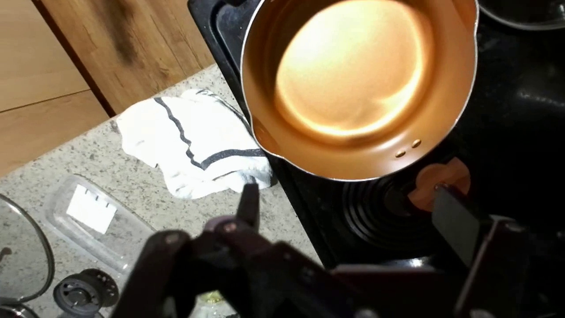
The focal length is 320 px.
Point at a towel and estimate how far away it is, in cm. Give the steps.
Position in the image: (212, 136)
Edges: (182, 92), (206, 195)
Size in pixels = √((206 - 182)² + (195 - 92)²) = 106 px
True size ≈ 18.5 cm
Distance from the camera = focal length × true size / size in pixels = 320 × 18.5 / 106 = 55.8 cm
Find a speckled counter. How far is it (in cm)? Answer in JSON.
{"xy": [141, 183], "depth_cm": 61.3}
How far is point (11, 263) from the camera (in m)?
0.699
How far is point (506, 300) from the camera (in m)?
0.075
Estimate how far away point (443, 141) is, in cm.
47.0
